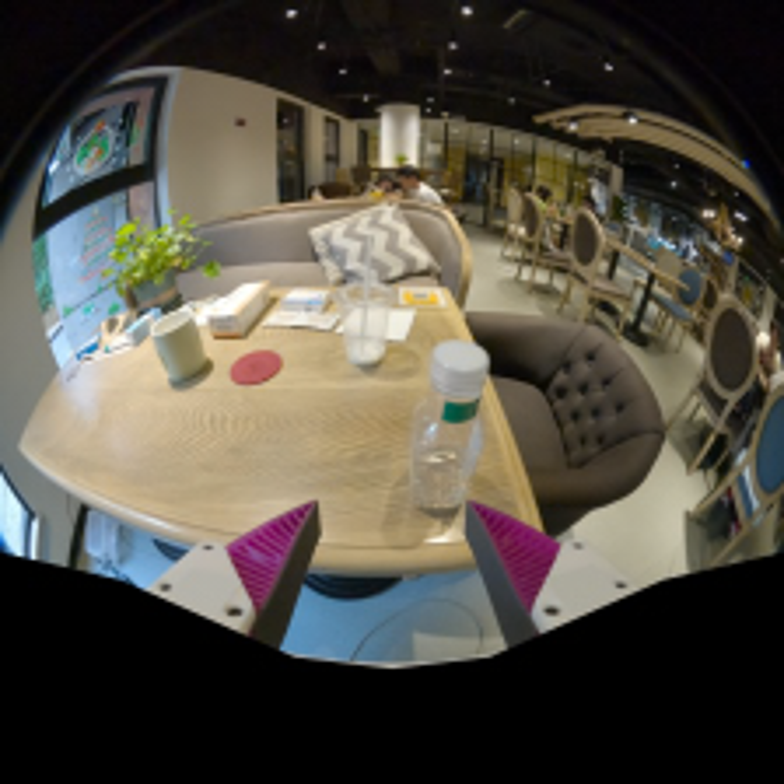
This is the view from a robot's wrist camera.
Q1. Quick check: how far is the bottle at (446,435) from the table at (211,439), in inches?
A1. 11.7 inches

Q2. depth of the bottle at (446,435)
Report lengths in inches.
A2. 9.0 inches

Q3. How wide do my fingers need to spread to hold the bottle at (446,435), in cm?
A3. 5.3 centimetres

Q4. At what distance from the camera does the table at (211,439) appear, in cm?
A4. 34.0 centimetres

